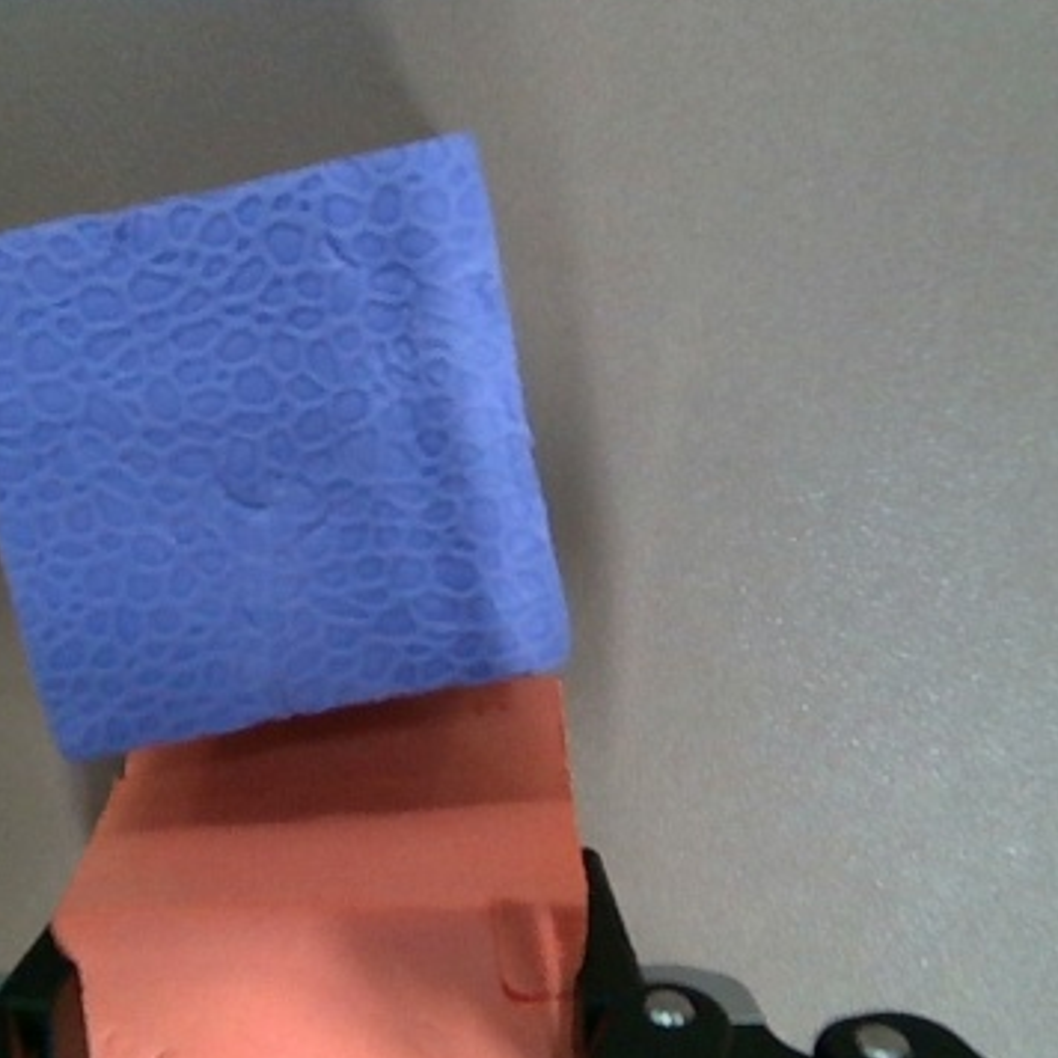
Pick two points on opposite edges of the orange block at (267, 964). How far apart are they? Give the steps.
Physical span ≈ 5.5 cm
Opposite edges: (83, 987), (584, 925)
Span in pixels = √((584 - 83)² + (987 - 925)²) = 505 px
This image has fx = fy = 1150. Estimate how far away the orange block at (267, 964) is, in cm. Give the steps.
Depth = focal length × physical span / span in pixels = 1150 × 5.5 / 505 = 12.5 cm
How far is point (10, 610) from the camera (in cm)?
19.5
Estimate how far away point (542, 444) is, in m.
0.181
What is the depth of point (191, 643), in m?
0.124
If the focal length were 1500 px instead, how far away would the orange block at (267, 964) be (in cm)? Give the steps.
Depth = focal length × physical span / span in pixels = 1500 × 5.5 / 505 = 16.3 cm
